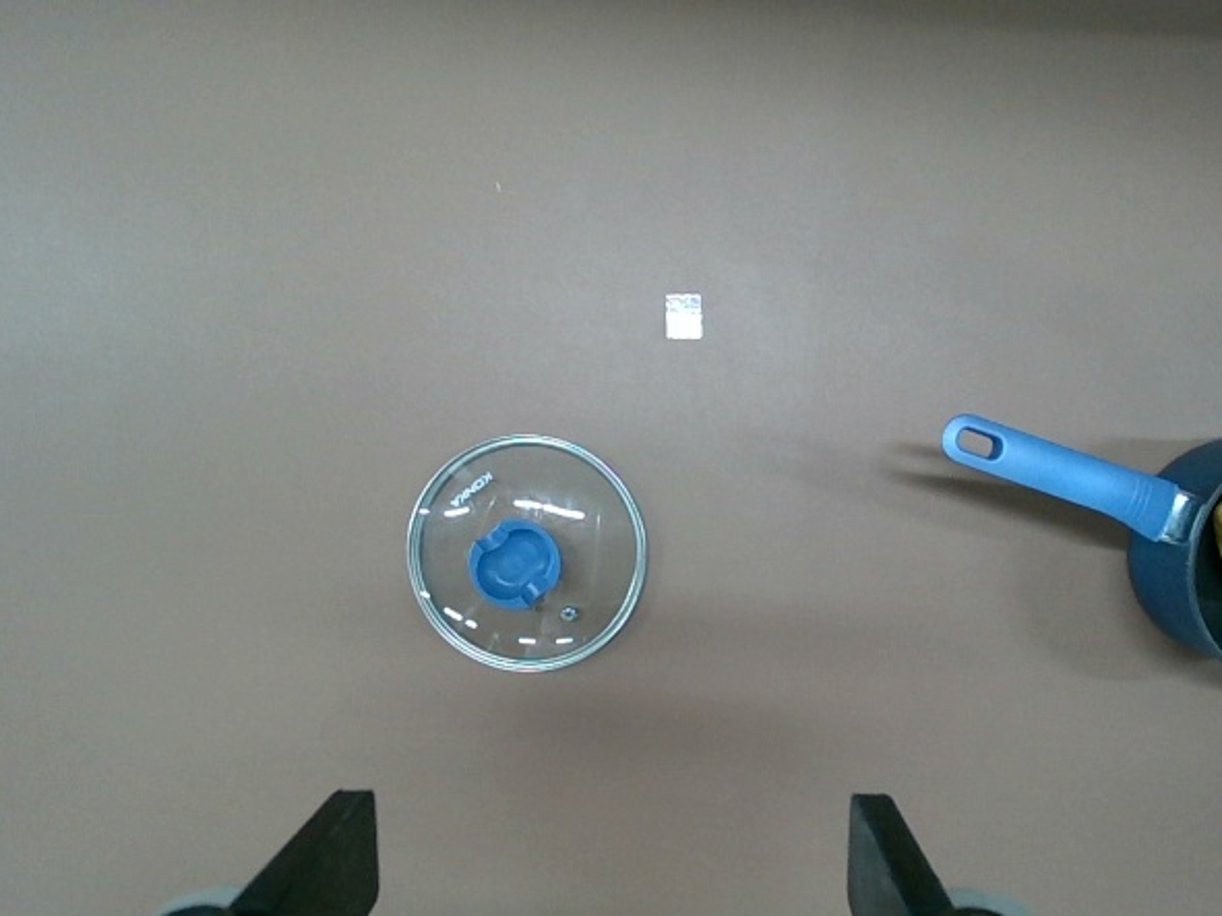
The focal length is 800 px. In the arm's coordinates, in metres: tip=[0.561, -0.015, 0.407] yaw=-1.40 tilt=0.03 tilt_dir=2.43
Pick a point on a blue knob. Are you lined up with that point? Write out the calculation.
Blue knob: pixel (517, 559)
Where the gripper would land: (669, 528)
Error right in the picture ≈ -0.101 m
Error up in the picture ≈ -0.012 m
Picture right, in the arm's axes = (cos(yaw), sin(yaw)) = (cos(-1.40), sin(-1.40)) = (0.170, -0.985)
Picture up, in the arm's axes = (-sin(yaw), cos(yaw)) = (0.985, 0.170)
Move = error right * picture right + error up * picture up = -0.101 * (0.170, -0.985) + (-0.012) * (0.985, 0.170) = (-0.029, 0.097) m
Target = tip + move = (0.561, -0.015) + (-0.029, 0.097) = (0.532, 0.082) m
Length of the move = sqrt((-0.029)^2 + 0.097^2) = 0.101 m
Lined up (within 0.02 m)? 0.101 >= 0.02, so no
